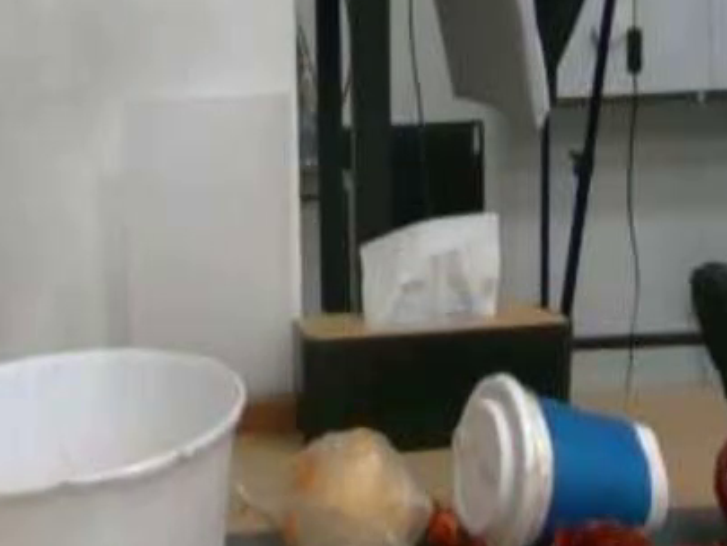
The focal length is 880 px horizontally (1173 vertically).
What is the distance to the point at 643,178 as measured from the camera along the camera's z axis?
3120 millimetres

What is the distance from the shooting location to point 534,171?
9.897 ft

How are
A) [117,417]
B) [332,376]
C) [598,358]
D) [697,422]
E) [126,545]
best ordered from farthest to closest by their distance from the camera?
[598,358], [697,422], [332,376], [117,417], [126,545]

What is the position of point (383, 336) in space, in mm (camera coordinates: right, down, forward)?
(15, 40, 730)

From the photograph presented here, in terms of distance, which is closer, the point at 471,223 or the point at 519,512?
the point at 519,512

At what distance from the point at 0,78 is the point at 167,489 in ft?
1.47

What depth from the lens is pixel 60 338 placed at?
80.7cm

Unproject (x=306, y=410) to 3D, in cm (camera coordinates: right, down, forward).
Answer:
(-4.9, 8.8, 74.4)

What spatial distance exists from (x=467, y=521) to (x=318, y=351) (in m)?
0.20

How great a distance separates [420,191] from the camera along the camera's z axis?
286.1 cm

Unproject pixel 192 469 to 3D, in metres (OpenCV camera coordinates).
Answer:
(-0.093, 0.081, 0.472)

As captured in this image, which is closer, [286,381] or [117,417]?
[117,417]

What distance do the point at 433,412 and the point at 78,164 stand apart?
36.4 cm

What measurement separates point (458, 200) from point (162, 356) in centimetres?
232.7

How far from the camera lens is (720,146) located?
3138 millimetres

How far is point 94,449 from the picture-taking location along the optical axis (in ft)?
2.05

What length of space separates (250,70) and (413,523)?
380 millimetres

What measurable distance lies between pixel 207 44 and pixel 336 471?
0.37m

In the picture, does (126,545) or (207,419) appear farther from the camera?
(207,419)

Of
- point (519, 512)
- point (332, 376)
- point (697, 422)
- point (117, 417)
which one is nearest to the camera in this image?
point (519, 512)

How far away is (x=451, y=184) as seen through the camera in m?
2.91

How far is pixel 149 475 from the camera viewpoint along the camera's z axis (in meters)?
0.45

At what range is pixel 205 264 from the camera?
0.78 metres
